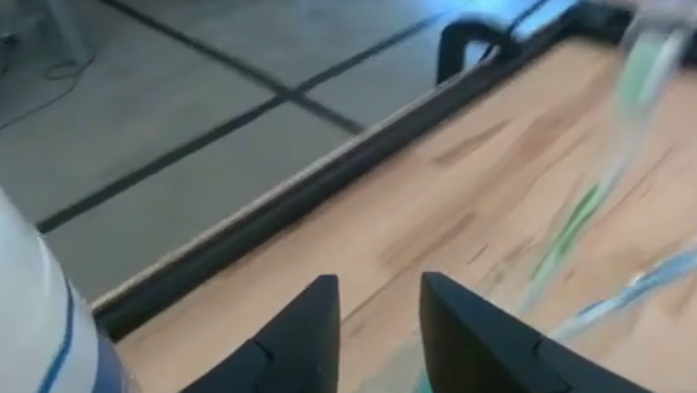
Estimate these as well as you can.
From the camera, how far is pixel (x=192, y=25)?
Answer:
297.5 cm
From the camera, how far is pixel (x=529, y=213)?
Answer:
39.6 cm
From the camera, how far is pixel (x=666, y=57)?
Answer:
19.7 cm
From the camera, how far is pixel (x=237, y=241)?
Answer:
37.8 cm
